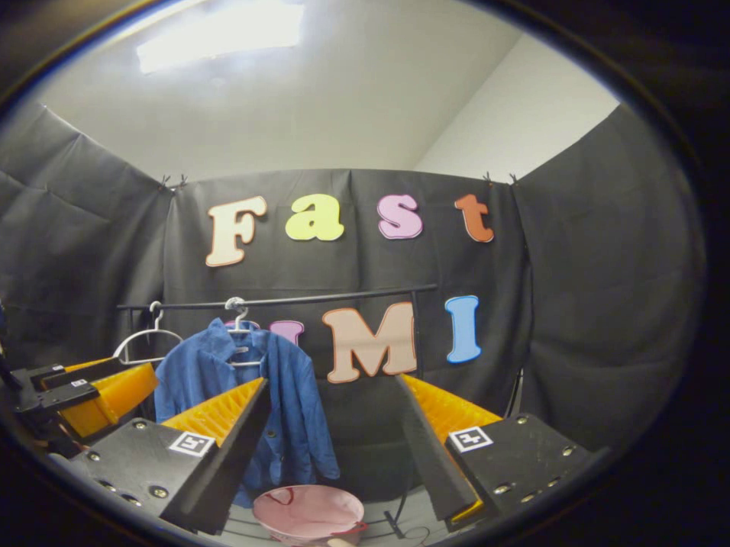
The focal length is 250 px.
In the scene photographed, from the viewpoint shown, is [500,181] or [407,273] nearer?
[407,273]

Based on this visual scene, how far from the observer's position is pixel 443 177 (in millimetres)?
1117

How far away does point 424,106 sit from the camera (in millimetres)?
1768

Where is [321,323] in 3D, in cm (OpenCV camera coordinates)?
(-15.2, 20.3, 83.6)

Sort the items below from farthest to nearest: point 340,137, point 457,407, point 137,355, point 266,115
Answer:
point 340,137 → point 266,115 → point 137,355 → point 457,407

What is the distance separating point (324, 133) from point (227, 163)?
1.115 metres

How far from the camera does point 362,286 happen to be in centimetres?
89.3

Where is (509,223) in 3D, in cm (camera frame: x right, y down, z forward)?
(75.3, -28.6, 107.4)

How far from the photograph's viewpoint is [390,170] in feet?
3.605

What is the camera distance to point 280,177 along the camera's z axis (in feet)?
3.275

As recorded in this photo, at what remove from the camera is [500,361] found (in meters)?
0.898

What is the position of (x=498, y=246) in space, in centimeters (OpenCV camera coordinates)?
(63.4, -14.3, 102.6)

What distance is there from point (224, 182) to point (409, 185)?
882 millimetres

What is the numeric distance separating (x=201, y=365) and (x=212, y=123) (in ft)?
7.748

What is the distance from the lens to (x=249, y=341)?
0.559 m

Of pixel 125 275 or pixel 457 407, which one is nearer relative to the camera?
pixel 457 407

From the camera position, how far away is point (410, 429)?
106 millimetres

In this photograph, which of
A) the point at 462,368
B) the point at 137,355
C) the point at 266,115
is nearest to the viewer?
the point at 137,355

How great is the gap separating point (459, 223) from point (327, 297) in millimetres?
761

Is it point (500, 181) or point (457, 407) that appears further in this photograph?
point (500, 181)

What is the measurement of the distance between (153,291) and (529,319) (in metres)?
1.670

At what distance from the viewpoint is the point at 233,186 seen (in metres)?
0.952

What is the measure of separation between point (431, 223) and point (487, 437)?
1.028 m
